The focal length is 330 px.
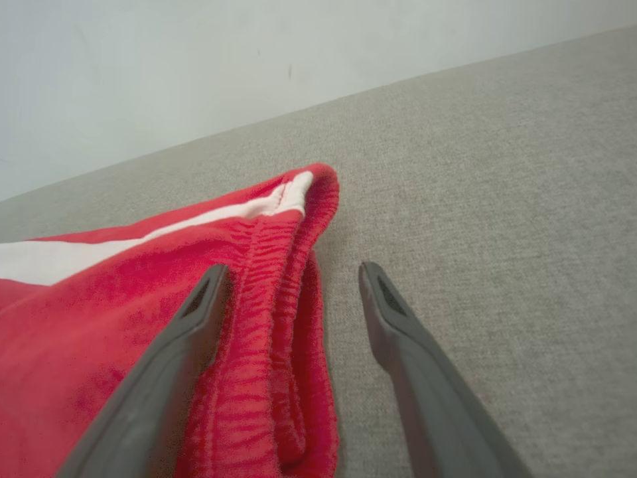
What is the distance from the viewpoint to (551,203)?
14.7 centimetres

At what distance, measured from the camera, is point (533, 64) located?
26.4 centimetres

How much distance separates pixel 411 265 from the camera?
142 mm

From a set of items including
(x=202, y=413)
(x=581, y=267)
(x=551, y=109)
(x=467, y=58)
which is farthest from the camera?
(x=467, y=58)

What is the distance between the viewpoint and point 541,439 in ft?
0.291

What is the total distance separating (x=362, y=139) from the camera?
238 mm

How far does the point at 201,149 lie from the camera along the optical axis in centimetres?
32.2

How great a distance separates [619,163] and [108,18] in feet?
1.962

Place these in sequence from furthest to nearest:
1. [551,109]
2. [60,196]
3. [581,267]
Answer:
[60,196] → [551,109] → [581,267]

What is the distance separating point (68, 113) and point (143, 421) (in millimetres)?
673

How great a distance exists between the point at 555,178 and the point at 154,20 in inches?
20.87

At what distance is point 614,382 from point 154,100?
61.8 centimetres

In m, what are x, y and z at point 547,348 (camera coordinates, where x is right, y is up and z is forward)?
(0.075, -0.036, 0.105)

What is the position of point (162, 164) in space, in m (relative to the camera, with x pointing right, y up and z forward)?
(-0.151, 0.072, 0.316)

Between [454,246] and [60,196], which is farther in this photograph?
[60,196]

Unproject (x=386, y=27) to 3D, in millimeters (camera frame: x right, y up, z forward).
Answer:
(90, 281, 455)

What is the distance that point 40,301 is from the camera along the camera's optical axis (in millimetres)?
156

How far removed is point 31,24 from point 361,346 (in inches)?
25.93

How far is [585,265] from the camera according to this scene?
12.2 centimetres

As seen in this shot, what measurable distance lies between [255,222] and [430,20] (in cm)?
45.7

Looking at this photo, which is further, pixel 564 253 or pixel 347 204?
pixel 347 204

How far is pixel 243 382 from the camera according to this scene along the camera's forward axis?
0.273 ft
